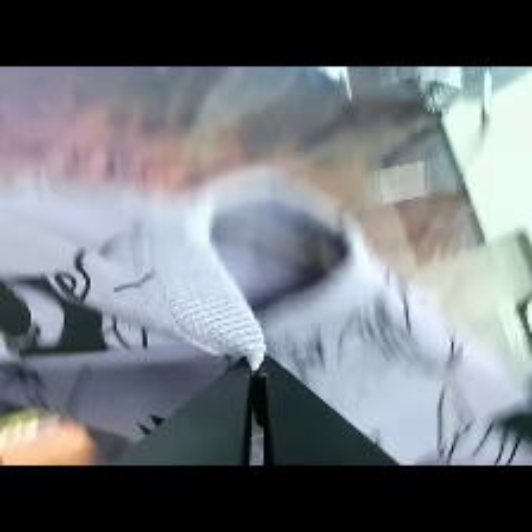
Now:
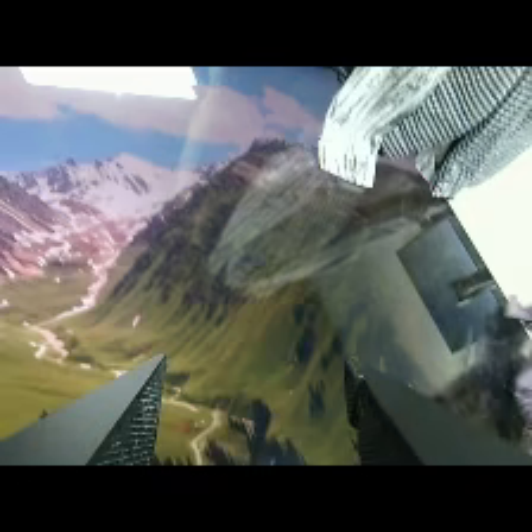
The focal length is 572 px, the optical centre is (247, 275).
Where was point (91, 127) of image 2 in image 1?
out of view
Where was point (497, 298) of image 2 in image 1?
[472, 218]
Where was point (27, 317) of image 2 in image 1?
out of view
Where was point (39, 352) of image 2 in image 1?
out of view
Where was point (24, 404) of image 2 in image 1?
out of view
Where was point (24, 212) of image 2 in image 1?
out of view
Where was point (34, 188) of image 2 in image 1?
out of view
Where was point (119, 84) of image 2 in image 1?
out of view
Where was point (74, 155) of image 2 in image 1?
out of view
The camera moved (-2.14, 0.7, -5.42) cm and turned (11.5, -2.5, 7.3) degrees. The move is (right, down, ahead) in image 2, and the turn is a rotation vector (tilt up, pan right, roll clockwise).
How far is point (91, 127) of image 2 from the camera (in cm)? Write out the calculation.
Match in image 1: out of view, so can't triangulate
Estimated depth ≈ 65.0 cm
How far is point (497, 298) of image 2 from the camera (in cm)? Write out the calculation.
Match in image 1: (472, 218)
Lens distortion: small
Corrected for the turn = (472, 218) rotated by (-11.5, 2.5, -7.3) degrees = (498, 303)
Parallax in y = 303 - 298 = 5 px, too small to triangulate
Estimated depth ≈ 107.2 cm
